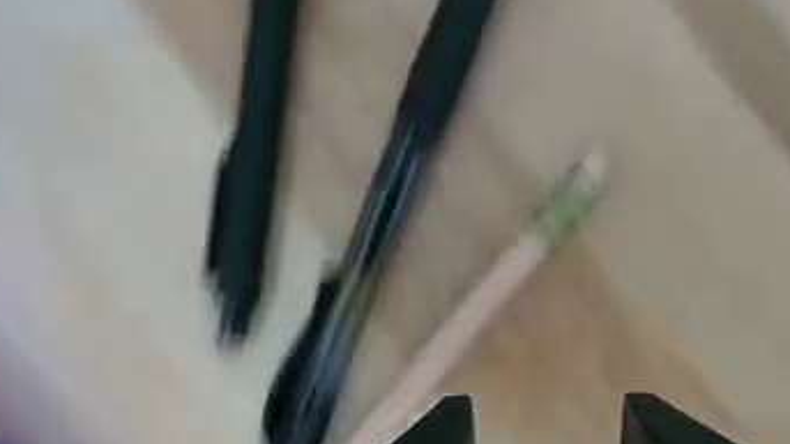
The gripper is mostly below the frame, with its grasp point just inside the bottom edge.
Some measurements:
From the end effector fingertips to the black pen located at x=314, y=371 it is 3 inches.
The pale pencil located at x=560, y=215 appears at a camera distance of 6 inches.
